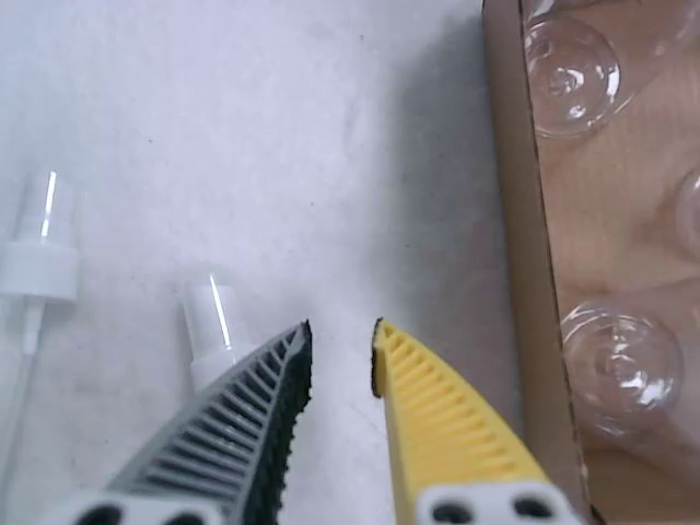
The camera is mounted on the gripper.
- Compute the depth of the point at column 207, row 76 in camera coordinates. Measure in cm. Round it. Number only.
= 18
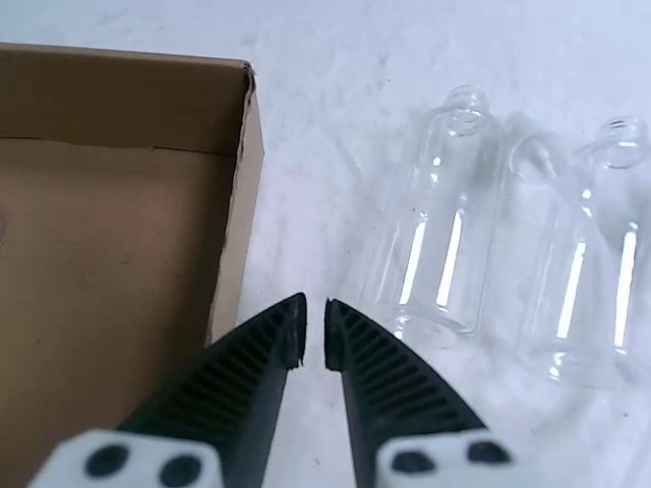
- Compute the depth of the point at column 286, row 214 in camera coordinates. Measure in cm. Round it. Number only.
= 20
